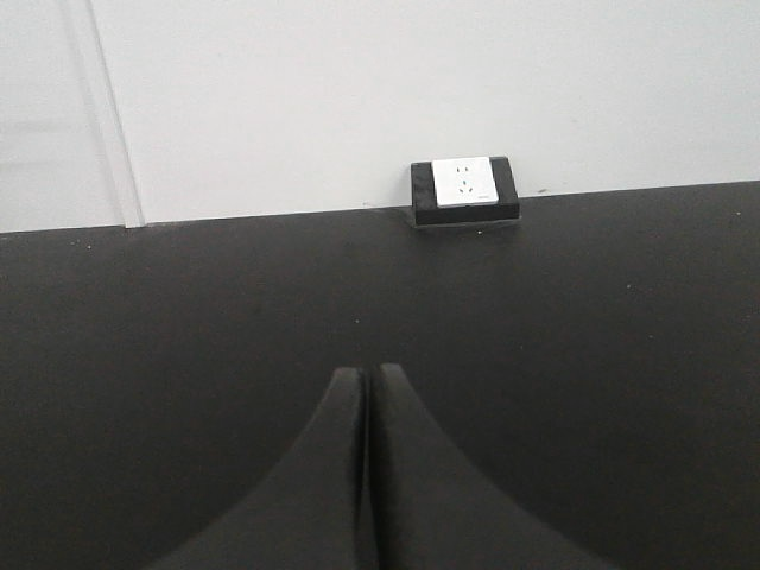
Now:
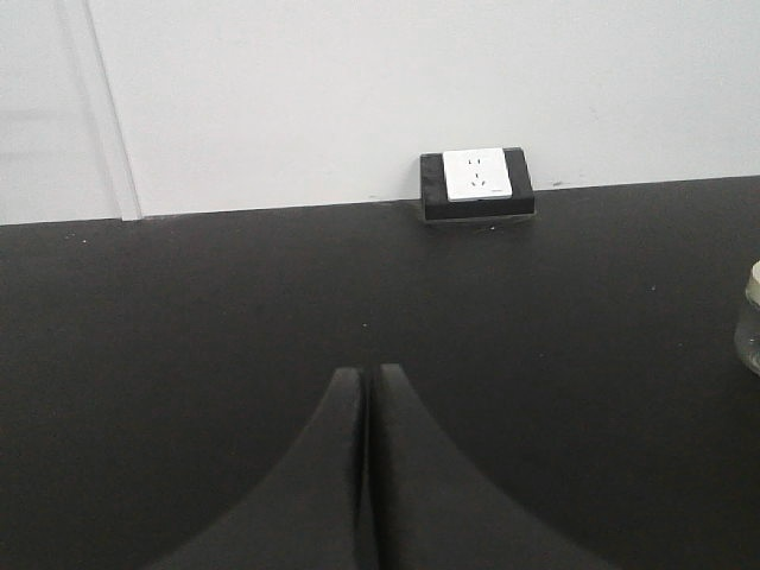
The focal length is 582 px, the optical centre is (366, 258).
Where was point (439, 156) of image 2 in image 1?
[429, 164]
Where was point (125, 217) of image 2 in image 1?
[128, 224]
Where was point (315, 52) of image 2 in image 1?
[310, 66]
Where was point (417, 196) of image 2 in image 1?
[408, 203]
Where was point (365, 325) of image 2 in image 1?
[358, 324]
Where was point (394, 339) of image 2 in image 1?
[386, 335]
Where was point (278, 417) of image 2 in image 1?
[277, 407]
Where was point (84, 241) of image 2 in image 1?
[87, 247]
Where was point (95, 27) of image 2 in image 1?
[99, 42]
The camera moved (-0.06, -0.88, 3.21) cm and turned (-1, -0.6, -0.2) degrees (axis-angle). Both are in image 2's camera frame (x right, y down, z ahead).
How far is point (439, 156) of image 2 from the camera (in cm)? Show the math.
In image 1: (429, 164)
Lens distortion: small
Without the rotation = (429, 164) rotated by (1, 0.6, 0.2) degrees = (436, 154)
Shift in x = 436 - 439 = -3 px, too small to triangulate
Depth by eye ~ 83.0 cm
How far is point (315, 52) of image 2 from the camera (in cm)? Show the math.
In image 1: (310, 66)
Lens distortion: small
Without the rotation = (310, 66) rotated by (1, 0.6, 0.2) degrees = (317, 55)
Shift in y = 55 - 52 = 3 px, too small to triangulate
Depth by eye ~ 77.9 cm
